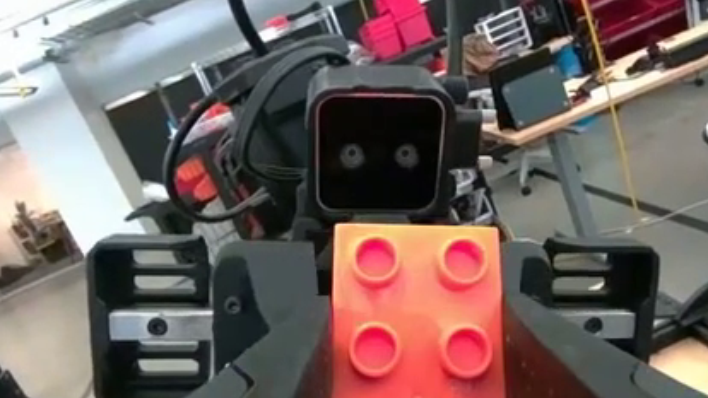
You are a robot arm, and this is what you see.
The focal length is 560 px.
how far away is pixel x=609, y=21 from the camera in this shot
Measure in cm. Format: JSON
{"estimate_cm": 449.6}
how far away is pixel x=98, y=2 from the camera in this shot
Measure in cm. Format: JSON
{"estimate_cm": 440.3}
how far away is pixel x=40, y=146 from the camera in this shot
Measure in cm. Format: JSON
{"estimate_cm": 476.6}
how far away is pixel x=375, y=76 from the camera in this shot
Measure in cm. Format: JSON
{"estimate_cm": 18.8}
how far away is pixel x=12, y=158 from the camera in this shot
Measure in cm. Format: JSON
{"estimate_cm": 472.5}
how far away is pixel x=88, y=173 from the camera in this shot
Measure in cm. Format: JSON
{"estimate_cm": 482.6}
